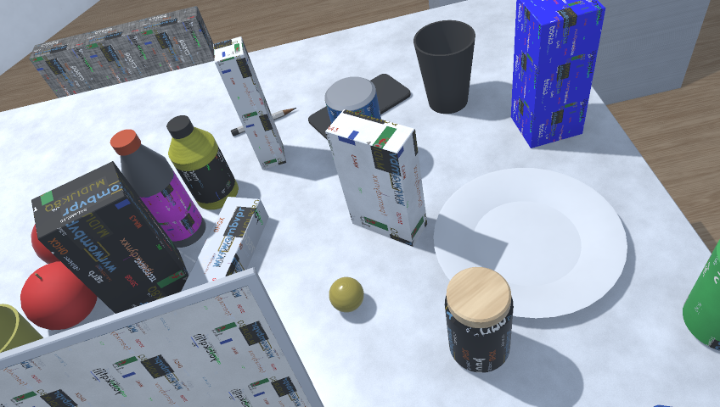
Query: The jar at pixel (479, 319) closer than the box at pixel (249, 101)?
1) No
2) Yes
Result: 2
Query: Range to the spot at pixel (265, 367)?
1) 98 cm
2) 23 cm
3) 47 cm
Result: 3
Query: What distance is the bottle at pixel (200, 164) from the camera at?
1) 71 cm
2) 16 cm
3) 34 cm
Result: 1
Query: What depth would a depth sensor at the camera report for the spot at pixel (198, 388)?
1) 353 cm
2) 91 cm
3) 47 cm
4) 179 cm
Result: 3
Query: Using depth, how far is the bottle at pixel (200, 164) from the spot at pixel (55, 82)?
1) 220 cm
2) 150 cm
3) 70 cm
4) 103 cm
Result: 2
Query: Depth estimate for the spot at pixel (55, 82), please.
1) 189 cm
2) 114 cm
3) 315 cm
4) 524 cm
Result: 1
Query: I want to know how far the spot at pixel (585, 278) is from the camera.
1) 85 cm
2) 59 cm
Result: 2
